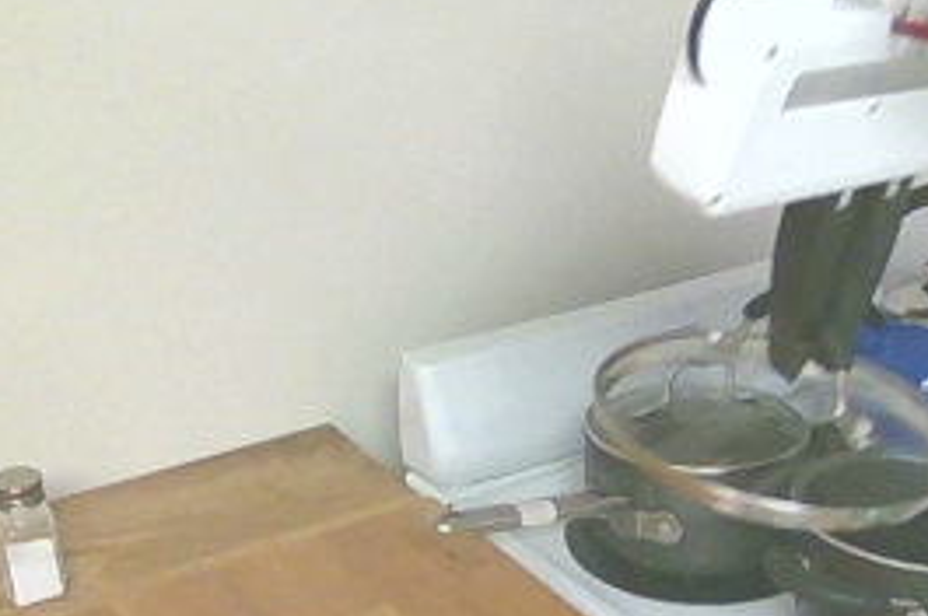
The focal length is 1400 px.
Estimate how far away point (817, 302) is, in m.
0.594
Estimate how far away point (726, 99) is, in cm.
49.3
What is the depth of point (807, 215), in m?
0.574
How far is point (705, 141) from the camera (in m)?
0.504
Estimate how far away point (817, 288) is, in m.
0.588
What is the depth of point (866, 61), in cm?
52.0
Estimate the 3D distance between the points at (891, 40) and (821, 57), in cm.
3.3
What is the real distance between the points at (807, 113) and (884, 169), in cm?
6.1
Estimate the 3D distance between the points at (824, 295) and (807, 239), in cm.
2.8
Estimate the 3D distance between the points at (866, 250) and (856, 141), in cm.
6.8
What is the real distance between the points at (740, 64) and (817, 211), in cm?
10.0
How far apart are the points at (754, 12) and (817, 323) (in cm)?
16.1
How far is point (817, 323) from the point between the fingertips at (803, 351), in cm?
2.8
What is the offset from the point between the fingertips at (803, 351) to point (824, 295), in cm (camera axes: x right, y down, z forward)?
0.0, -2.3, -3.4
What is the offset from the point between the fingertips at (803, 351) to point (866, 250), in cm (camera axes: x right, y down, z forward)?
1.7, -4.2, -3.6
